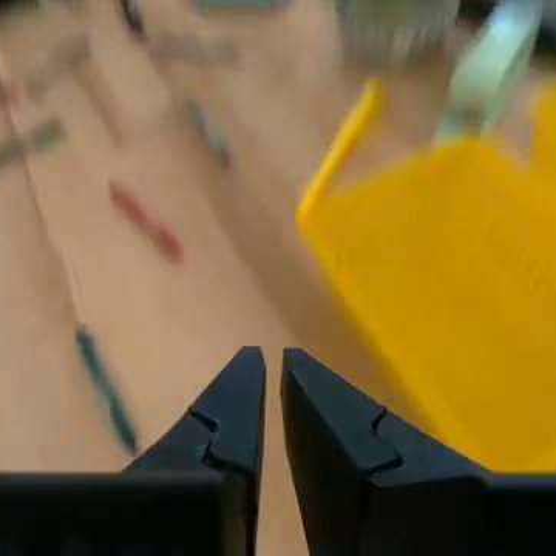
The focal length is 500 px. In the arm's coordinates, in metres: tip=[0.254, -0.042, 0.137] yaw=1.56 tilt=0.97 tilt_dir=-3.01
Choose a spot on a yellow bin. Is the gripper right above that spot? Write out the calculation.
Yellow bin: pixel (539, 332)
Going straight down, the gripper lands at: (317, 501)
Gap right in the picture: about 0.119 m
Gap up in the picture: about 0.076 m
Picture right, in the arm's axes = (cos(yaw), sin(yaw)) = (cos(1.56), sin(1.56)) = (0.011, 1.000)
Picture up, in the arm's axes = (-sin(yaw), cos(yaw)) = (-1.000, 0.011)
Move = gap right * picture right + gap up * picture up = 0.119 * (0.011, 1.000) + 0.076 * (-1.000, 0.011) = (-0.075, 0.120) m
Goal = tip + move = (0.254, -0.042) + (-0.075, 0.120) = (0.179, 0.078) m
Distance to move = sqrt((-0.075)^2 + 0.120^2) = 0.142 m
Lined up (within 0.02 m)? 0.142 >= 0.02, so no
